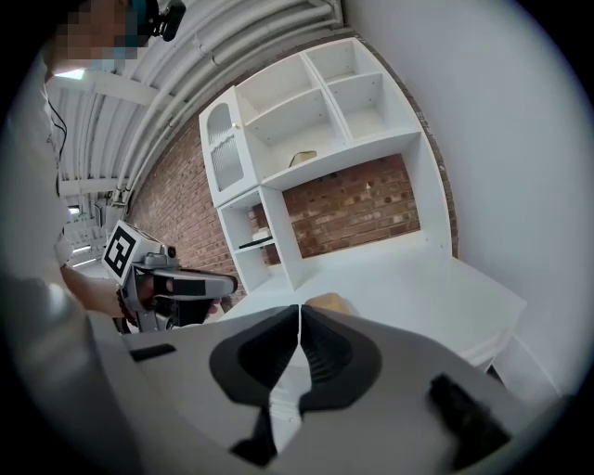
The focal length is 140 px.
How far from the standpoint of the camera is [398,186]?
2.257ft

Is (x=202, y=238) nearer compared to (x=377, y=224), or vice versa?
(x=377, y=224)

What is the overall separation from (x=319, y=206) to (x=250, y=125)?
0.587m

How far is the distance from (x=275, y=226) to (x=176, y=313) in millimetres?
501

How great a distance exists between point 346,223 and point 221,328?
2.724 feet

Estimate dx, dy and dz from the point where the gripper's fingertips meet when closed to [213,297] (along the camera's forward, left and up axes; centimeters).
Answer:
(4.6, 10.1, -2.4)

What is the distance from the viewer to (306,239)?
90.3 centimetres

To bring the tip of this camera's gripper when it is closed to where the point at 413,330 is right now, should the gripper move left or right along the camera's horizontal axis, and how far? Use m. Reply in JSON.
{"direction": "right", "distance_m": 0.271}

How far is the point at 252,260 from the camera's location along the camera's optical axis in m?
0.817

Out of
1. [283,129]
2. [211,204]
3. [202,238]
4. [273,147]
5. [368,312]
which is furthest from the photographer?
[202,238]

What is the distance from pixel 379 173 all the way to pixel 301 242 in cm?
64.3

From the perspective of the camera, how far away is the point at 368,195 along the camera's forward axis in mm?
748

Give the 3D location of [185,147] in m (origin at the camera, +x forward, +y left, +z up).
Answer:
(1.115, 1.225, 0.953)

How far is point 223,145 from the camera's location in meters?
0.607

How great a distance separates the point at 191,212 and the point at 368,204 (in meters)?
1.546

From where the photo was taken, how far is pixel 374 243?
2.297 ft

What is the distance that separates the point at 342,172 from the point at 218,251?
1.184 metres

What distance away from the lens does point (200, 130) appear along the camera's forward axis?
0.628 meters

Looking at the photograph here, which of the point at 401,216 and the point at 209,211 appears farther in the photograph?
the point at 209,211

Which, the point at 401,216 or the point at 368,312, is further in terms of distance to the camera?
the point at 401,216

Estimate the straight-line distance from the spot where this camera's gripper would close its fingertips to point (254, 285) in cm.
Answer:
74.9

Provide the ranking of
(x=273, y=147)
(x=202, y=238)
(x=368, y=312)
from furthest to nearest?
(x=202, y=238) > (x=273, y=147) > (x=368, y=312)

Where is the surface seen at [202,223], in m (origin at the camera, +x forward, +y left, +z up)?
(1.168, 0.903, 0.122)

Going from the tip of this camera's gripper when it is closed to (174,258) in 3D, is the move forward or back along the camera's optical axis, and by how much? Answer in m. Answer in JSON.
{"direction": "forward", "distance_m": 0.074}

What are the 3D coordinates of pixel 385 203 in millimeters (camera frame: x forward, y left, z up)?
(728, -506, 189)

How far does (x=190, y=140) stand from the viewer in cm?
107.7

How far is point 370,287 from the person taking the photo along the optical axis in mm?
467
